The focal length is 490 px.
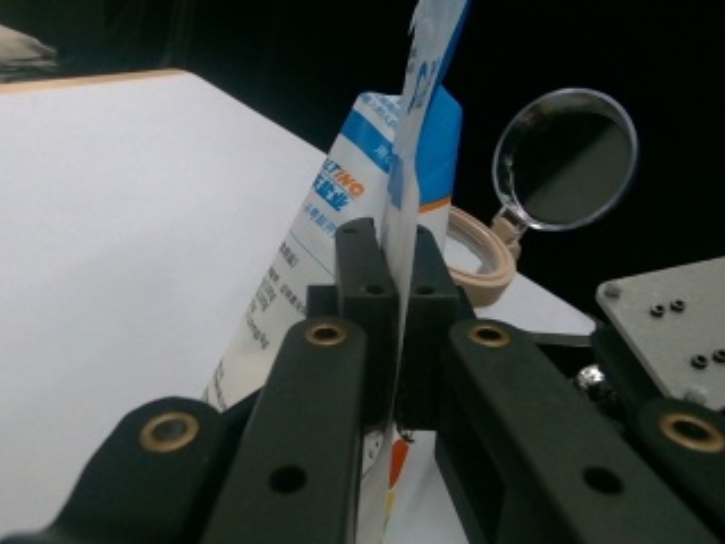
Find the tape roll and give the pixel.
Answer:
(483, 266)

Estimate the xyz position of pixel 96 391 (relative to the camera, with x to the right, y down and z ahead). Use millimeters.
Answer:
(-125, 56, 224)

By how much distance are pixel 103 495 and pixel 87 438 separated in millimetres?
188

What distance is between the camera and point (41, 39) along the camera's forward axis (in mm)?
1651

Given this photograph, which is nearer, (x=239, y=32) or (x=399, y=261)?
(x=399, y=261)

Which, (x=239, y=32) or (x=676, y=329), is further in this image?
(x=239, y=32)

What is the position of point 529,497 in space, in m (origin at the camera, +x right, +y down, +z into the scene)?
(0.018, 0.024, 0.053)

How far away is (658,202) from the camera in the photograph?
1.068 metres

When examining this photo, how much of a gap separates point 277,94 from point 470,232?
1255 millimetres

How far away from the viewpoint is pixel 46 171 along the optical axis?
32.7 centimetres

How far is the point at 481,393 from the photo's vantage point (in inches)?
2.57

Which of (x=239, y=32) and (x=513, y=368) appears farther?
(x=239, y=32)

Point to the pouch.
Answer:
[336,216]

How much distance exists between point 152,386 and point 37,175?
0.186m

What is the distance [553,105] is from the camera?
0.288 meters

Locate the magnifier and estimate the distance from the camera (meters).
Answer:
[567, 141], 0.290 meters

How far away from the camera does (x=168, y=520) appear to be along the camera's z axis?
0.047 meters

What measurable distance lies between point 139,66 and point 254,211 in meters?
1.406

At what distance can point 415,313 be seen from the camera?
0.281 ft

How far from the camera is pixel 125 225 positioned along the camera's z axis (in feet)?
1.039
